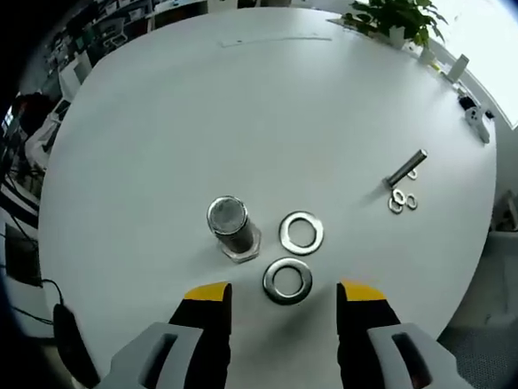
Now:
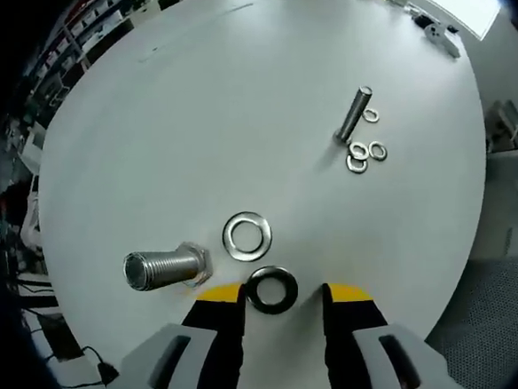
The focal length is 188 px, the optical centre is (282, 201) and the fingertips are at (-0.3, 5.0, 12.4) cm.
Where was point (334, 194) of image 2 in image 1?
[375, 223]
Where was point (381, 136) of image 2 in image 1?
[416, 191]
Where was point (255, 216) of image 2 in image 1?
[314, 218]
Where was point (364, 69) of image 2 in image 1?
[413, 134]
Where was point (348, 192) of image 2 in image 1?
[384, 226]
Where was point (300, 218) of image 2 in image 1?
[347, 233]
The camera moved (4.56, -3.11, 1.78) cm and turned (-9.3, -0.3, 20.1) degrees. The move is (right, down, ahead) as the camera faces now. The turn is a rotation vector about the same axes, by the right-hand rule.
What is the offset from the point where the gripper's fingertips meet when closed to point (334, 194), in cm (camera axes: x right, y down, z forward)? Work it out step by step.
In image 1: (375, 223)
Lens distortion: too large to triangulate
Depth by eye ~ 14.2 cm
Right of the camera ~ 4.1 cm
Down from the camera ~ -0.6 cm
From the fingertips = (right, down, depth) - fingertips = (4.1, -0.6, 14.2) - (-0.3, 5.0, 12.4) = (4.4, -5.6, 1.8) cm
Between the fingers? no
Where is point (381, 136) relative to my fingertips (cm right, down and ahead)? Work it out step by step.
In image 1: (416, 191)
Lens distortion: too large to triangulate
Depth by eye ~ 15.6 cm
Right of the camera ~ 9.6 cm
Down from the camera ~ -6.3 cm
From the fingertips = (right, down, depth) - fingertips = (9.6, -6.3, 15.6) - (-0.3, 5.0, 12.4) = (9.9, -11.3, 3.2) cm
Between the fingers? no
